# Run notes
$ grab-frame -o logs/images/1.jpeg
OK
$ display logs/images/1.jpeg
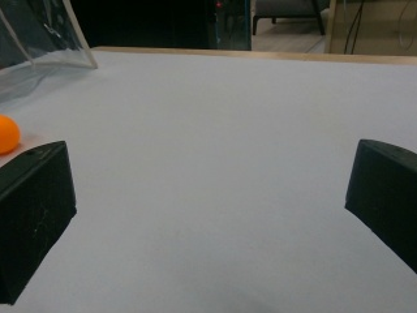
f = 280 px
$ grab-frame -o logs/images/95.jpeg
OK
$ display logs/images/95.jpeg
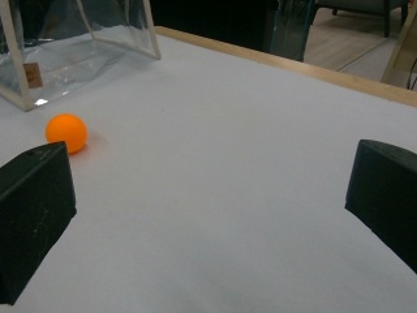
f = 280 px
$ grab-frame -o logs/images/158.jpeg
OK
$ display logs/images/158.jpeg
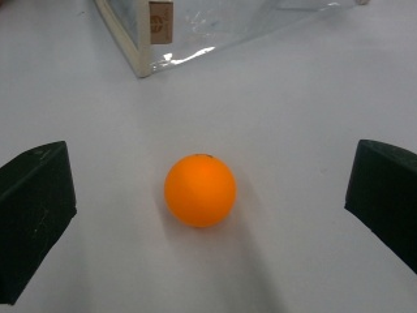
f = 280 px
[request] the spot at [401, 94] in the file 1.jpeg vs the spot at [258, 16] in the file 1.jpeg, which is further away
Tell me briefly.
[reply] I think the spot at [258, 16] in the file 1.jpeg.
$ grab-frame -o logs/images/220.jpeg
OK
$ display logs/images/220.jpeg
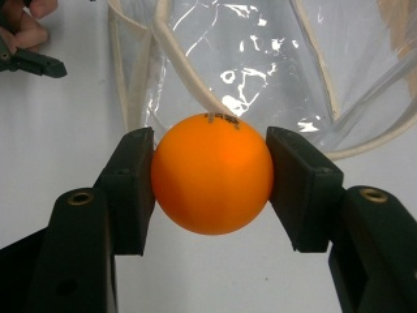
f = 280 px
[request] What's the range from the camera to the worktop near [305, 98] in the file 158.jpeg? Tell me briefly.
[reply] Somewhere near 223 mm.
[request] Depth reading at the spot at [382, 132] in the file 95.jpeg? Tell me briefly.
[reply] That's 325 mm.
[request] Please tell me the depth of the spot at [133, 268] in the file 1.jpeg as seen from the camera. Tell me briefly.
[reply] The spot at [133, 268] in the file 1.jpeg sits about 158 mm away.
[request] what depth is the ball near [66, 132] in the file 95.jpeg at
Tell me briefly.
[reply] It's 267 mm away.
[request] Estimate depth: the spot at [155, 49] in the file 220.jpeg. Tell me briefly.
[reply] Depth: 145 mm.
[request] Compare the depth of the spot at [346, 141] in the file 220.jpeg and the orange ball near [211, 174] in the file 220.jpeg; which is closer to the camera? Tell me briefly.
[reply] The orange ball near [211, 174] in the file 220.jpeg, it seems.
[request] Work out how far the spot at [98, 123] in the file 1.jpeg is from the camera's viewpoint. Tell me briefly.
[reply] About 316 mm from the camera.
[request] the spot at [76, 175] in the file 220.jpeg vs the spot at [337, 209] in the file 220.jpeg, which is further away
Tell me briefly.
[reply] It's the spot at [76, 175] in the file 220.jpeg.
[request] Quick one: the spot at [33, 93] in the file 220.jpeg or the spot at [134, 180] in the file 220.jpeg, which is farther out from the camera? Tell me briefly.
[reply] The spot at [33, 93] in the file 220.jpeg is more distant.
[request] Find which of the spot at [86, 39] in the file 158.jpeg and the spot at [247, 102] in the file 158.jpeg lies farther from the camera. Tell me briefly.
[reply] I think the spot at [86, 39] in the file 158.jpeg.
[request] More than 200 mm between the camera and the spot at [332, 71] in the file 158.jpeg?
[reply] Yes
